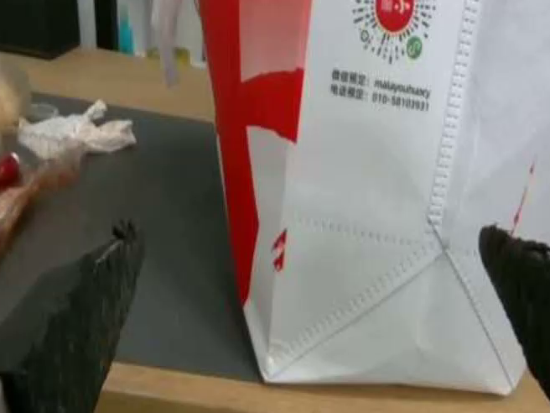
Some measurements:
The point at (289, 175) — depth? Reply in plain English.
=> The z-distance from the camera to the point at (289, 175) is 254 mm.
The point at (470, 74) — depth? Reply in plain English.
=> The z-distance from the camera to the point at (470, 74) is 238 mm.
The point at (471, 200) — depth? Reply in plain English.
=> The z-distance from the camera to the point at (471, 200) is 253 mm.
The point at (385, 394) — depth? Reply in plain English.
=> The z-distance from the camera to the point at (385, 394) is 299 mm.
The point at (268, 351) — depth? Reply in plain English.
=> The z-distance from the camera to the point at (268, 351) is 286 mm.
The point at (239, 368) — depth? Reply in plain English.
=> The z-distance from the camera to the point at (239, 368) is 308 mm.
